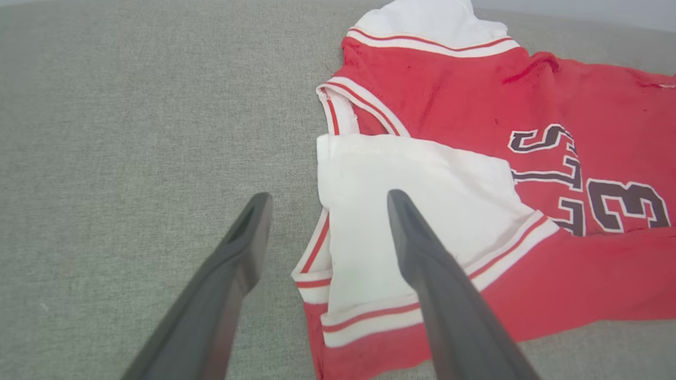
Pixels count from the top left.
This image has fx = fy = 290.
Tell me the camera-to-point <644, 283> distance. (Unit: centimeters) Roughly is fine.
Looks like 20 centimeters.
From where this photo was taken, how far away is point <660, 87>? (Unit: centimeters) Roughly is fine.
Depth: 30 centimeters.
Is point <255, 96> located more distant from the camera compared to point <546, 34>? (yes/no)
No.
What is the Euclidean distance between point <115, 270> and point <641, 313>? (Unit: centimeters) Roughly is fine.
Approximately 35 centimeters.
